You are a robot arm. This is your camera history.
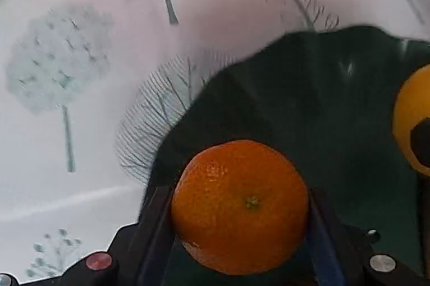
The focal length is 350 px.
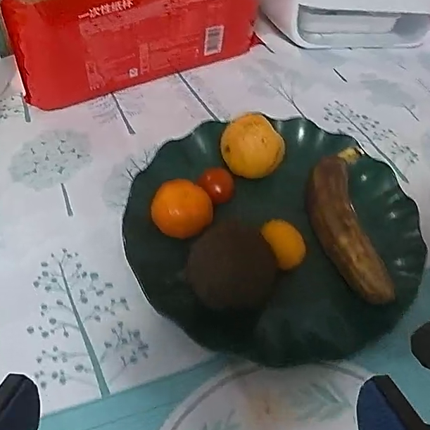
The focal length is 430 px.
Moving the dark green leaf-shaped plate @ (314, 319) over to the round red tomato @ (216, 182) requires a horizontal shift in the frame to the left.
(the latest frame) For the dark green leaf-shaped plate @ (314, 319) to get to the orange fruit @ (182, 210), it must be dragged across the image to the left.
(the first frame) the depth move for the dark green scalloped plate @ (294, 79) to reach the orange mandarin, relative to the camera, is closer
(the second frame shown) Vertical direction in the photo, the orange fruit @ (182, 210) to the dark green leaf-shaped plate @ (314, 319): down.
